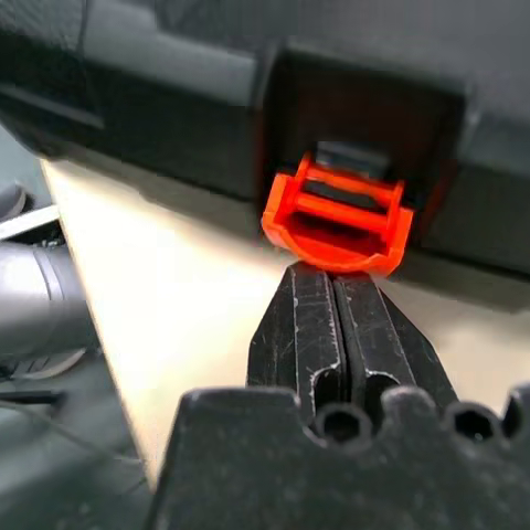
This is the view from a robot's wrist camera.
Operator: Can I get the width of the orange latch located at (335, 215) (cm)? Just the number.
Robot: 3.0
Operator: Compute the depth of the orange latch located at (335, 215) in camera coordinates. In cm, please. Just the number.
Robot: 9.2
